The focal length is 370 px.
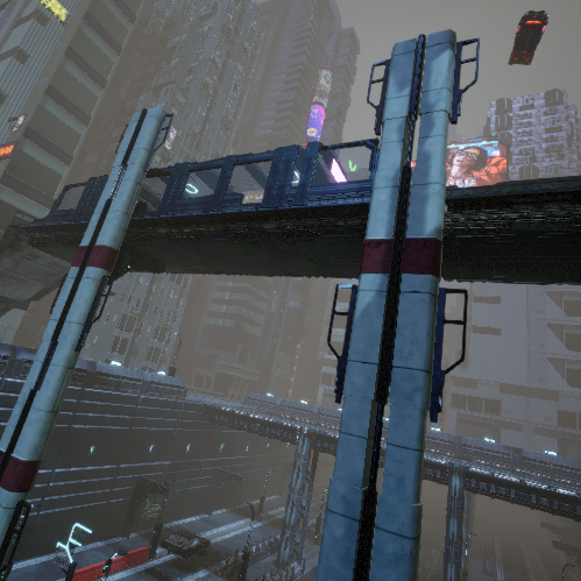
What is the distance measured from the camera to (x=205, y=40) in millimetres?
63750

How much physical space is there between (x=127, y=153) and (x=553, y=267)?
19240 millimetres

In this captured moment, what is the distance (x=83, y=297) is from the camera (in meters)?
16.3

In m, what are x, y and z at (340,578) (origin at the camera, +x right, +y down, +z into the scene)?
(1.13, 6.41, 8.64)

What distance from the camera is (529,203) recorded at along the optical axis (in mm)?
10620

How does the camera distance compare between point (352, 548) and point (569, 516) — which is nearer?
point (352, 548)

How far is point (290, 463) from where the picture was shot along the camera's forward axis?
60200 mm

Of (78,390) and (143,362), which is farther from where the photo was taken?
(143,362)

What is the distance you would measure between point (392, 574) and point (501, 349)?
69396mm

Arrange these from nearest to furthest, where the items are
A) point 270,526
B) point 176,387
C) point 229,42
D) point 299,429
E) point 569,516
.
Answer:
point 569,516, point 299,429, point 176,387, point 270,526, point 229,42

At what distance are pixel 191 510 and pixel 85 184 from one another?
122 feet

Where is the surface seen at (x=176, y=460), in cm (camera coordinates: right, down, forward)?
(-1209, 1796, 4055)

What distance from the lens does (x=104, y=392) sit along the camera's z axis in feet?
105

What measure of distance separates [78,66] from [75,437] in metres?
42.9

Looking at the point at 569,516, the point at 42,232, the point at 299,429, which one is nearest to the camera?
the point at 42,232

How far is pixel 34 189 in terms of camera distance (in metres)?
41.5

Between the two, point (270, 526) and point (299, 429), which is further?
point (270, 526)

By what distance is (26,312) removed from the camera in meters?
56.6

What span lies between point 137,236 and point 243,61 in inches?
2583

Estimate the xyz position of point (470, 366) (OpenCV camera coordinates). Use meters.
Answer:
(33.14, 13.73, 68.86)

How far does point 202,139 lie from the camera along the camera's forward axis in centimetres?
6304

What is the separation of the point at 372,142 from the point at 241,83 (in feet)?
217

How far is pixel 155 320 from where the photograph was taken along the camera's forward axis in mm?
54433
